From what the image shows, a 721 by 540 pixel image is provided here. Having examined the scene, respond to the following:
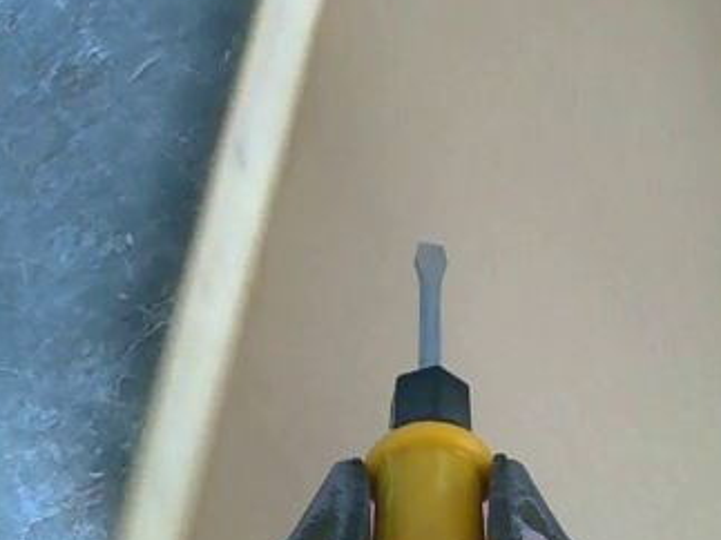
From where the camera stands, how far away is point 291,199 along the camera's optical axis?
0.27 metres

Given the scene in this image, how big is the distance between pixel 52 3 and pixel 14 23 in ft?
0.04

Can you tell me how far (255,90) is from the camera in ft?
0.89

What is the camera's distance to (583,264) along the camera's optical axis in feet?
0.97

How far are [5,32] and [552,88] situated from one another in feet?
0.49

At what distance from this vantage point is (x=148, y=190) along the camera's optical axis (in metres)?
0.28

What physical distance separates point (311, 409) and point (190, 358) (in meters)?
0.04

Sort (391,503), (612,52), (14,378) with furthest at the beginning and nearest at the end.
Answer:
(612,52), (14,378), (391,503)

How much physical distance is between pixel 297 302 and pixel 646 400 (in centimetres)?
11.6

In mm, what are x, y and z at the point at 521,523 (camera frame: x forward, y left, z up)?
(105, -18, -28)

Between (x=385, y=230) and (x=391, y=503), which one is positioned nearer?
(x=391, y=503)

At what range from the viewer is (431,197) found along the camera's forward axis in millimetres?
283

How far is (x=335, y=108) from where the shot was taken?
276 mm

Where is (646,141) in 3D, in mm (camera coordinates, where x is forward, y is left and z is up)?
(296, -88, 39)

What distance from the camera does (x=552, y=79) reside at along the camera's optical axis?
289 mm

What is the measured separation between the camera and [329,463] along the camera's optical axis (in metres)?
0.28

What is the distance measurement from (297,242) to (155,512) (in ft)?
0.28

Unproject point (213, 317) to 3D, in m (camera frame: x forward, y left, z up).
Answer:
(0.271, 0.040, -0.014)

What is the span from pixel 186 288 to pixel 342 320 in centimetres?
4.4

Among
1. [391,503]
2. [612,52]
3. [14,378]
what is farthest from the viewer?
[612,52]

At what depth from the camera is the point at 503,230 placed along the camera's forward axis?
11.35 inches

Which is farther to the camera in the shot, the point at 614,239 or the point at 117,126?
the point at 614,239

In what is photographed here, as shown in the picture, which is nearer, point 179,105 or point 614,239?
point 179,105
